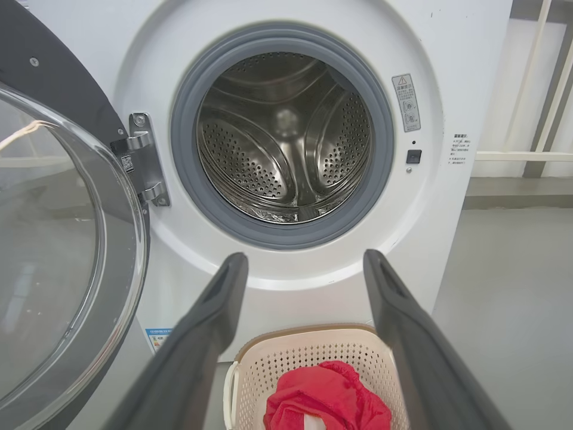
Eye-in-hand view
The surface at (249,109) is at a depth of 30.8 inches.
Of the two, the surface at (24,412) and the surface at (215,221), the farther is the surface at (215,221).
The estimated depth of the surface at (321,141) from the camera is 31.6 inches.
Between the surface at (17,346) and the surface at (321,141), the distance is 27.8 inches.
Comparing the surface at (17,346) with the surface at (217,34), the nearer to the camera is the surface at (17,346).
